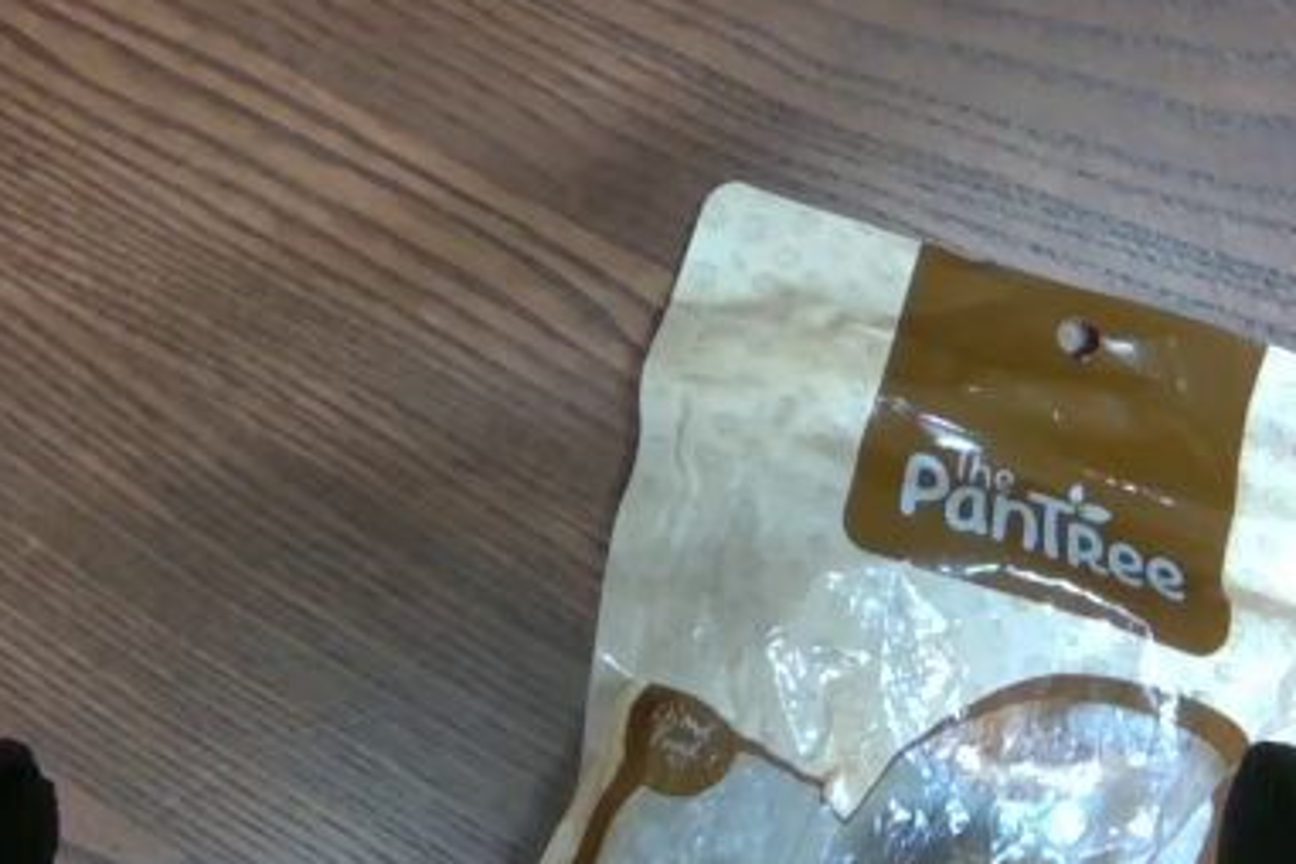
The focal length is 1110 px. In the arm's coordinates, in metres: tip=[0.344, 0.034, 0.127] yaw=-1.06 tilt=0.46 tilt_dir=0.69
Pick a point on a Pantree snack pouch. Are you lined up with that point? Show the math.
Pantree snack pouch: pixel (1035, 549)
Where the gripper would land: (667, 590)
Gap right in the image: about 0.067 m
Gap up in the image: about 0.011 m
Image right, in the arm's axes = (cos(yaw), sin(yaw)) = (cos(-1.06), sin(-1.06)) = (0.489, -0.872)
Image up, in the arm's axes = (-sin(yaw), cos(yaw)) = (0.872, 0.489)
Move = gap right * image right + gap up * image up = 0.067 * (0.489, -0.872) + 0.011 * (0.872, 0.489) = (0.042, -0.053) m
Goal = tip + move = (0.344, 0.034) + (0.042, -0.053) = (0.386, -0.019) m
Length of the move = sqrt(0.042^2 + (-0.053)^2) = 0.068 m
Lined up (within 0.02 m)? 0.068 >= 0.02, so no
